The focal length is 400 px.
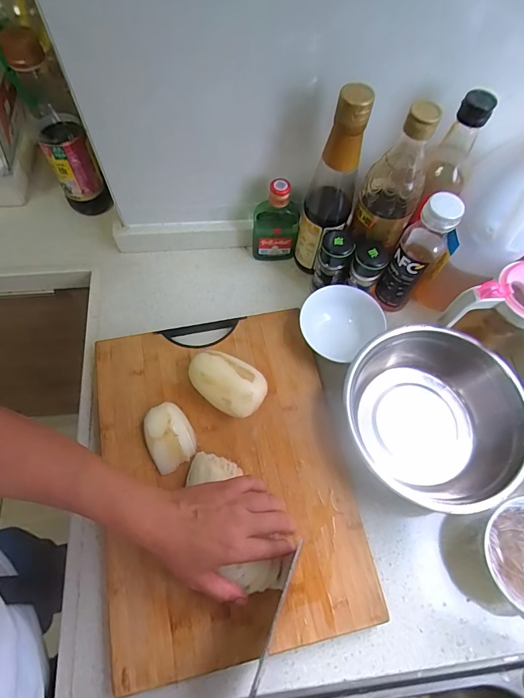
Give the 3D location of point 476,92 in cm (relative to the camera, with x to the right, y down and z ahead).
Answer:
(21.7, -25.9, 40.0)

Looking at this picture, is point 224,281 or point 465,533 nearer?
point 465,533

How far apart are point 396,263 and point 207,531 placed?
37.9 centimetres

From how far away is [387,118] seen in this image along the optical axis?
52.6 cm

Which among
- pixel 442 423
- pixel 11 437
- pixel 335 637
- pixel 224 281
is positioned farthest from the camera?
pixel 224 281

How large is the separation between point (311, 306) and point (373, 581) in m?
0.330

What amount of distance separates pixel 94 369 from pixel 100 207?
0.283m

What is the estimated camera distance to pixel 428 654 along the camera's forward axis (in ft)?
1.354

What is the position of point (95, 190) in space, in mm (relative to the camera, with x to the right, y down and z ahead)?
(-254, -242, 602)

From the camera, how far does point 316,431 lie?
48.7cm

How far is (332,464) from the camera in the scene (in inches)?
18.54

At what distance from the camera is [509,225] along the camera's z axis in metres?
0.444

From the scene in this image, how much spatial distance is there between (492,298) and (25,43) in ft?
1.907

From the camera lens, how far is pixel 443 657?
0.413 metres

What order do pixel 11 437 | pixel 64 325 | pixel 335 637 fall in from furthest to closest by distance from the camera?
pixel 64 325
pixel 335 637
pixel 11 437

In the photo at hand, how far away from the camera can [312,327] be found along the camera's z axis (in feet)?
1.694

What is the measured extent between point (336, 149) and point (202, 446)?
0.368 metres

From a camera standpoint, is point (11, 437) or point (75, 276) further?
point (75, 276)

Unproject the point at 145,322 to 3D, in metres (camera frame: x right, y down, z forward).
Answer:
(-0.165, -0.038, 0.559)

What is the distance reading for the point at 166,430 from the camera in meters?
0.459

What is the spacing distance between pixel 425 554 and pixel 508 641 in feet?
0.372

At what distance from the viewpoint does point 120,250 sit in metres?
0.603
